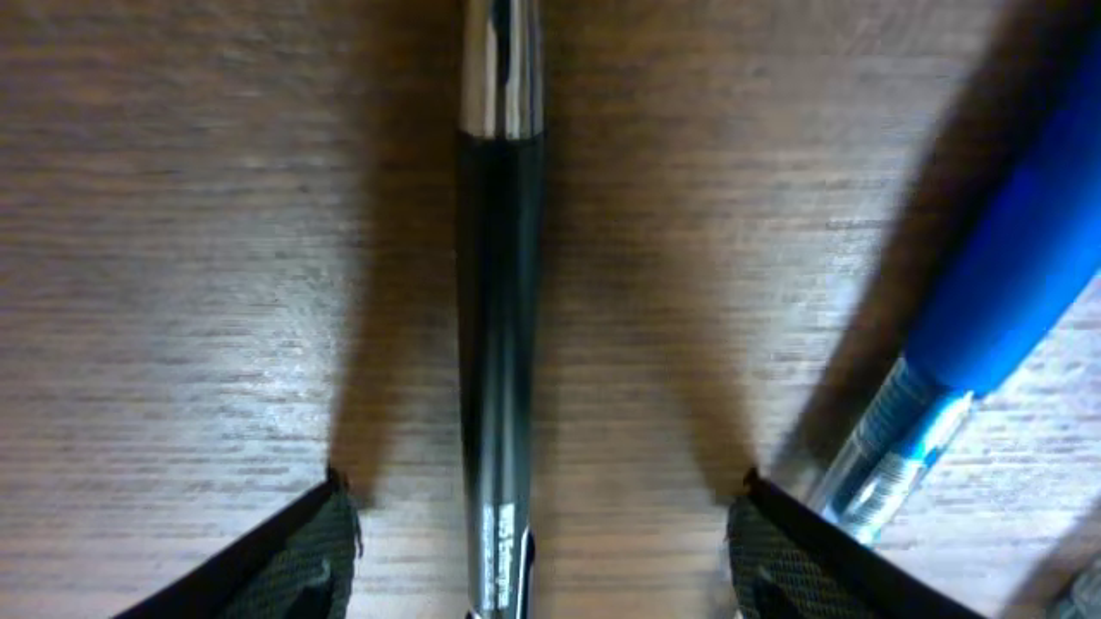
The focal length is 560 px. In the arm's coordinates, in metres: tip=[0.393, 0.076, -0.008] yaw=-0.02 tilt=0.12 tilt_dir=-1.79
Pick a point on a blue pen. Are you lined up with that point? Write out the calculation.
Blue pen: pixel (1019, 275)
Going straight down, the gripper lands at: (546, 497)
Gap right in the image ≈ 0.052 m
Gap up in the image ≈ 0.051 m
Image right, in the arm's axes = (cos(yaw), sin(yaw)) = (cos(-0.02), sin(-0.02)) = (1.000, -0.020)
Image up, in the arm's axes = (-sin(yaw), cos(yaw)) = (0.020, 1.000)
Move = gap right * image right + gap up * image up = 0.052 * (1.000, -0.020) + 0.051 * (0.020, 1.000) = (0.053, 0.050) m
New position = tip + move = (0.393, 0.076) + (0.053, 0.050) = (0.446, 0.126) m
Distance to move = sqrt(0.053^2 + 0.050^2) = 0.073 m
Lined up (within 0.02 m)? 0.073 >= 0.02, so no
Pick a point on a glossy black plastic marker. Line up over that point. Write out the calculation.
Glossy black plastic marker: pixel (503, 67)
Going straight down, the gripper lands at: (546, 497)
Gap right in the image ≈ -0.004 m
Gap up in the image ≈ 0.071 m
Image right, in the arm's axes = (cos(yaw), sin(yaw)) = (cos(-0.02), sin(-0.02)) = (1.000, -0.020)
Image up, in the arm's axes = (-sin(yaw), cos(yaw)) = (0.020, 1.000)
Move = gap right * image right + gap up * image up = -0.004 * (1.000, -0.020) + 0.071 * (0.020, 1.000) = (-0.003, 0.071) m
New position = tip + move = (0.393, 0.076) + (-0.003, 0.071) = (0.390, 0.147) m
Distance to move = sqrt((-0.003)^2 + 0.071^2) = 0.071 m
Lined up already (within 0.02 m)? 0.071 >= 0.02, so no
